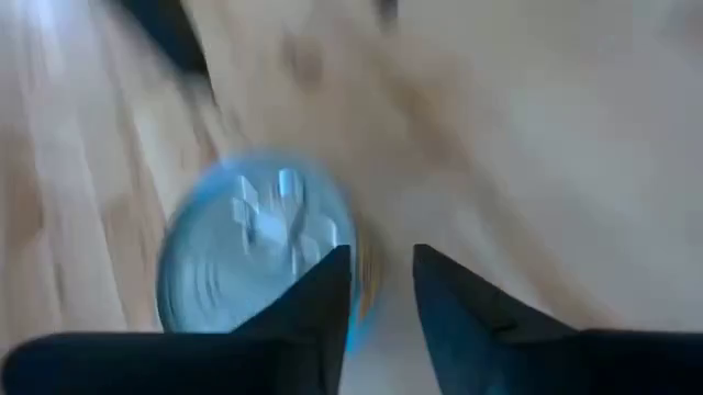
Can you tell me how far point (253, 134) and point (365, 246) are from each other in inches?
3.43

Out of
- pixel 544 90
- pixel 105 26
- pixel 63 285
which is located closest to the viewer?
pixel 544 90

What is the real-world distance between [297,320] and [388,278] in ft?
0.289

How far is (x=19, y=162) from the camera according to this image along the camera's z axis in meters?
0.256

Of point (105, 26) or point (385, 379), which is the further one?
point (105, 26)

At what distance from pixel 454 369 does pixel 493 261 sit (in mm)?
67

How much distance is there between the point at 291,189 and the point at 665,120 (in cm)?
13.9

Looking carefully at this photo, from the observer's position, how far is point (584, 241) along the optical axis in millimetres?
124

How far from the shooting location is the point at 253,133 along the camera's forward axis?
0.188 meters

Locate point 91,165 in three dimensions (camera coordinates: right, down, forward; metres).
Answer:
(-0.169, -0.023, 0.227)

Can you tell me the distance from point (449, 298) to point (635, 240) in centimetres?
8.7

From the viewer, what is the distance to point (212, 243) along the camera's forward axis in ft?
0.477

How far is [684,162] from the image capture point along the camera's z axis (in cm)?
12.0

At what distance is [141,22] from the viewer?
3.62 inches

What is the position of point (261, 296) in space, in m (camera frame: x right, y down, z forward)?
(-0.035, 0.037, 0.136)

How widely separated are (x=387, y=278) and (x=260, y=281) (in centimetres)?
5.0

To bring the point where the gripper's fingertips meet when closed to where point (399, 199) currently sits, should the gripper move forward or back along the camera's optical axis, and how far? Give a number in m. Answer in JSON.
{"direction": "forward", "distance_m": 0.042}

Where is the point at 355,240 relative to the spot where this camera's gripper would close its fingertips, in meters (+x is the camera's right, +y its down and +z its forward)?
(-0.009, -0.002, 0.041)

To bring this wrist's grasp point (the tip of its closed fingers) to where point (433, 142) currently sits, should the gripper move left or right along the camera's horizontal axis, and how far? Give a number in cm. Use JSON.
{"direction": "right", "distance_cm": 2.4}

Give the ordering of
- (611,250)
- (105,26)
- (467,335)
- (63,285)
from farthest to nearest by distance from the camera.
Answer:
(105,26), (63,285), (611,250), (467,335)

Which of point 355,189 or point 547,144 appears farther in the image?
point 355,189

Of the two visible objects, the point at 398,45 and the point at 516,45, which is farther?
the point at 398,45

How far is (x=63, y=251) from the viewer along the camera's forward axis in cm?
21.5

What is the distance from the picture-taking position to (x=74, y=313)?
0.199 m

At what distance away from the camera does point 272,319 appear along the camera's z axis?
0.061m

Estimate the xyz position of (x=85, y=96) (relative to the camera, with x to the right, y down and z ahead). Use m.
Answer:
(-0.190, -0.075, 0.249)

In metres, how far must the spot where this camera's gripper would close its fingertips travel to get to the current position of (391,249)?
0.038
